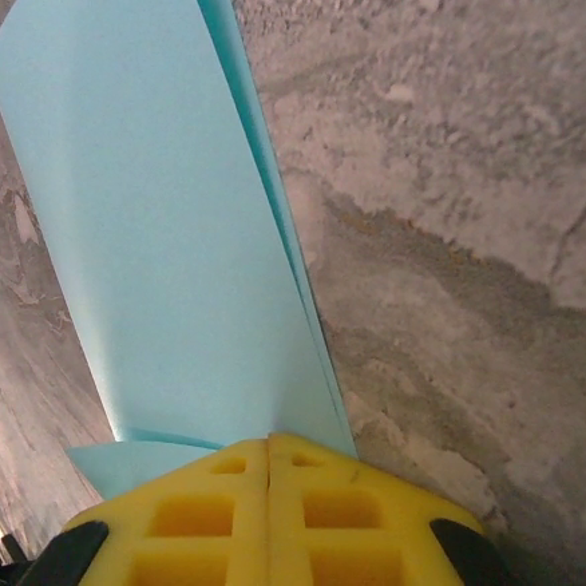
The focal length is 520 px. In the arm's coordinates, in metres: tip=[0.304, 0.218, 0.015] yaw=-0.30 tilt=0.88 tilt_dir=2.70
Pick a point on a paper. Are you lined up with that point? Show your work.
Paper: pixel (159, 201)
Spot straight below the gripper: (281, 456)
Offset right in the picture ≈ -0.032 m
Offset up in the picture ≈ 0.042 m
Picture right, in the arm's axes = (cos(yaw), sin(yaw)) = (cos(-0.30), sin(-0.30)) = (0.955, -0.296)
Picture up, in the arm's axes = (-sin(yaw), cos(yaw)) = (0.296, 0.955)
Move = offset right × picture right + offset up × picture up = -0.032 × (0.955, -0.296) + 0.042 × (0.296, 0.955) = (-0.018, 0.050) m
Target = tip + move = (0.304, 0.218) + (-0.018, 0.050) = (0.286, 0.268) m
Length of the move = √((-0.018)² + 0.050²) = 0.053 m
Lined up (within 0.02 m)? 0.053 ≥ 0.02, so no
